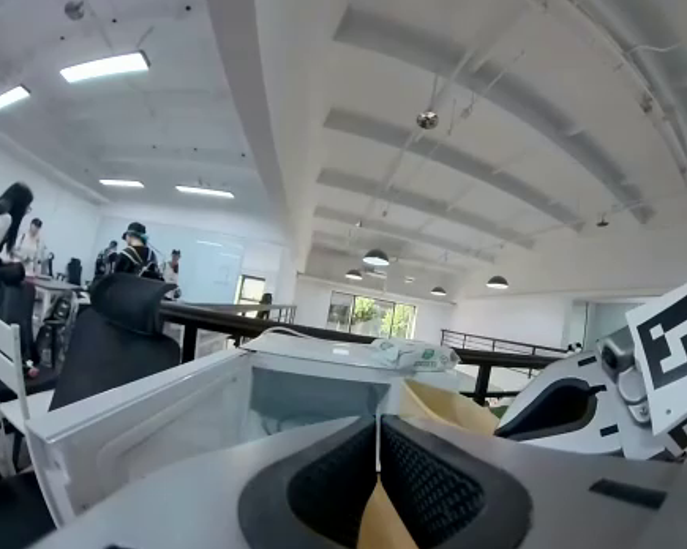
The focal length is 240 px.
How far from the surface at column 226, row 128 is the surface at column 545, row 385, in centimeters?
I get 473.8 cm.
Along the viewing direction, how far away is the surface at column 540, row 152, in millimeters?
I'd say 2629 mm.
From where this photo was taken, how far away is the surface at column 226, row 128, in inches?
Estimated at 139.8 in.
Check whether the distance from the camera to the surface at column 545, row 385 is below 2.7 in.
no
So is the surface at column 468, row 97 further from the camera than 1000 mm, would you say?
yes
